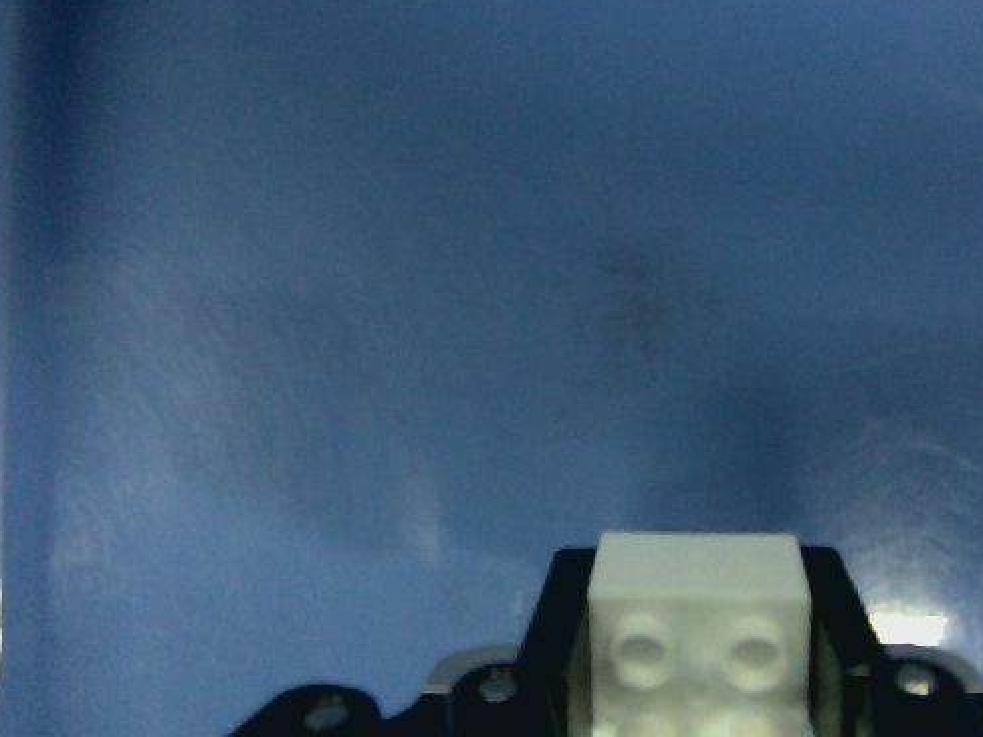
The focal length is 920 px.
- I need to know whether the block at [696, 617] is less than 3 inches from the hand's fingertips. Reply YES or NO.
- YES
